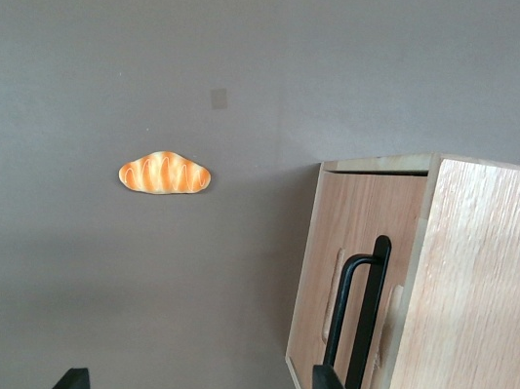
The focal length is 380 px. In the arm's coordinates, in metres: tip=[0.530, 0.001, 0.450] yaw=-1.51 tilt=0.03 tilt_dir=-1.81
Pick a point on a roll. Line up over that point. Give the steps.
Roll: pixel (164, 175)
Spot straight below the gripper: (208, 216)
Offset right in the image ≈ -0.064 m
Offset up in the image ≈ 0.069 m
Image right, in the arm's axes = (cos(yaw), sin(yaw)) = (cos(-1.51), sin(-1.51)) = (0.061, -0.998)
Image up, in the arm's axes = (-sin(yaw), cos(yaw)) = (0.998, 0.061)
Move = offset right × image right + offset up × image up = -0.064 × (0.061, -0.998) + 0.069 × (0.998, 0.061) = (0.065, 0.068) m
Goal = tip + move = (0.530, 0.001) + (0.065, 0.068) = (0.595, 0.069) m
Distance to move = √(0.065² + 0.068²) = 0.094 m
Lined up before the move (within 0.02 m)? 0.094 ≥ 0.02, so no
